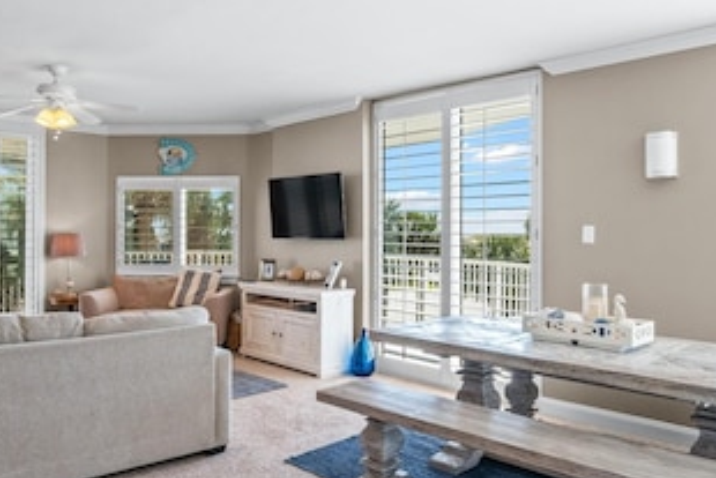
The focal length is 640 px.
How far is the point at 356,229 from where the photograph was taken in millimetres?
5995

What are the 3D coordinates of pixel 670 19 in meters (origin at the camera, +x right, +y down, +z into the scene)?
(1.72, -1.23, 3.68)

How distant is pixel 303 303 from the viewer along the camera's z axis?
597 centimetres

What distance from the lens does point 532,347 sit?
312 centimetres

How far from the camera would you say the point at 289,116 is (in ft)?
21.5

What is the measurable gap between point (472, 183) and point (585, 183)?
923mm

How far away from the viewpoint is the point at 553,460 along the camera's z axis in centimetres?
250

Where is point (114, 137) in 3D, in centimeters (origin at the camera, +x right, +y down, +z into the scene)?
(-283, -118, 722)

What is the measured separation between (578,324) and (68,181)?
18.9ft

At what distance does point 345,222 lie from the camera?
6.06 m

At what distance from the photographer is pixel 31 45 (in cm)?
401

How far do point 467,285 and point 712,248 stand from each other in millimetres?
1791

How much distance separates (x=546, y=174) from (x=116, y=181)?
4.84 m

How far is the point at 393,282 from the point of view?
19.0 ft

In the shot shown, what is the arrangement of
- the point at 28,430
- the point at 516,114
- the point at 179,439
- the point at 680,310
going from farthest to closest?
the point at 516,114 > the point at 680,310 > the point at 179,439 > the point at 28,430

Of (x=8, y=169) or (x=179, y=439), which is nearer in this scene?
(x=179, y=439)

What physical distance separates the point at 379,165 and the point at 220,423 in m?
3.00

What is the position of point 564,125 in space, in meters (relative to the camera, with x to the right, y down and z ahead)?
(1.41, -0.79, 4.54)

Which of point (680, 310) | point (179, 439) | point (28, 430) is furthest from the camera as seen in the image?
point (680, 310)

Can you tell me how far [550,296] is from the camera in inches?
184

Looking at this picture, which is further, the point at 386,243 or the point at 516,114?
the point at 386,243

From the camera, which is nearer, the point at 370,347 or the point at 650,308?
the point at 650,308

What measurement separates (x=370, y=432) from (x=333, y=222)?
3126 mm
